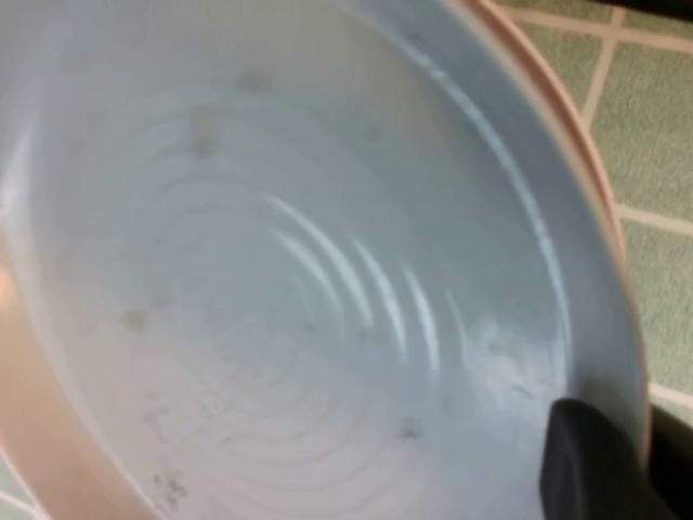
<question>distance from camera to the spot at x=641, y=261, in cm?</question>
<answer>17.7</answer>
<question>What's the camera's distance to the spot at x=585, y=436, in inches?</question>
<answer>3.9</answer>
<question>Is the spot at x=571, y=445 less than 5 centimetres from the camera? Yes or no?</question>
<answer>No.</answer>
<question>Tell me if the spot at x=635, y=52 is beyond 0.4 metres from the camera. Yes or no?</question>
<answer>No.</answer>
